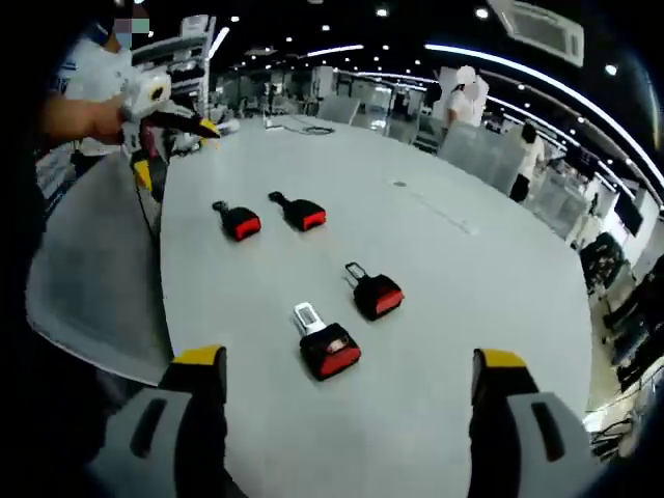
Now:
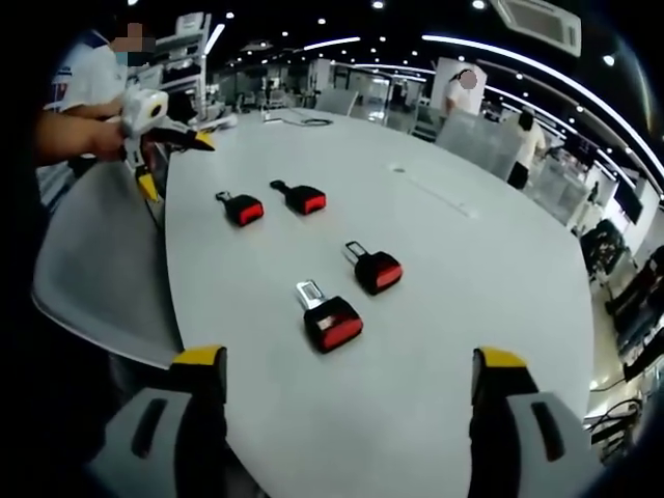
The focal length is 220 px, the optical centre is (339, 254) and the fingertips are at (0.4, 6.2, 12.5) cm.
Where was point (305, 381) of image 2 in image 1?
[302, 408]
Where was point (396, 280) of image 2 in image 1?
[396, 306]
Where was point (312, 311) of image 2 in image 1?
[309, 338]
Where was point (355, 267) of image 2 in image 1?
[354, 290]
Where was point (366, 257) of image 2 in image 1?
[366, 280]
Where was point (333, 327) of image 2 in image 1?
[330, 355]
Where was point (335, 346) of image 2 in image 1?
[332, 373]
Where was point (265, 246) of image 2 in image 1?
[262, 264]
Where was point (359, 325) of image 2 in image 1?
[357, 353]
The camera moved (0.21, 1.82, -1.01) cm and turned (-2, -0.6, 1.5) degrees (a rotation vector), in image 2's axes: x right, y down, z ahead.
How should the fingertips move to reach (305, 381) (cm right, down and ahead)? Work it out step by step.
Match in image 1: (302, 408)
Lens distortion: too large to triangulate
Depth ≈ 18.7 cm
Right of the camera ≈ -3.3 cm
Down from the camera ≈ 12.4 cm
From the fingertips = (right, down, depth) − fingertips = (-3.3, 12.4, 18.7) − (0.4, 6.2, 12.5) = (-3.7, 6.2, 6.2) cm
Between the fingers? no
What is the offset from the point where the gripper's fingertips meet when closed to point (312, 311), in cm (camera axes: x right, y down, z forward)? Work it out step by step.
Match in image 1: (309, 338)
Lens distortion: too large to triangulate
Depth ≈ 22.0 cm
Right of the camera ≈ -2.7 cm
Down from the camera ≈ 5.9 cm
From the fingertips = (right, down, depth) − fingertips = (-2.7, 5.9, 22.0) − (0.4, 6.2, 12.5) = (-3.1, -0.3, 9.5) cm
Between the fingers? no
